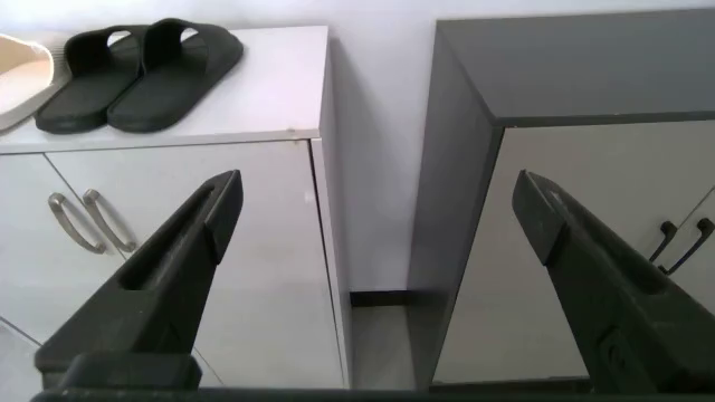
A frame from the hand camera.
the spot at pixel <67, 333> to the black slippers seen at <141, 73> straight line (cm)	49.3
the spot at pixel <408, 269> observed depth (cm)	112.9
depth at the black slippers seen at <141, 73> (cm)	46.3
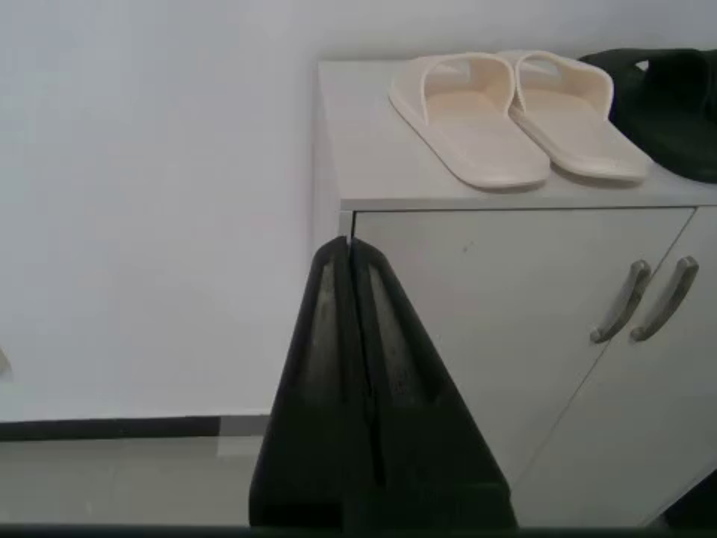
the cream slippers seen at <520, 115> to the spot at pixel <442, 304> straight line (cm)	18.2
the cream slippers seen at <520, 115> observed depth (cm)	45.2
depth at the spot at pixel <526, 171> (cm)	37.9
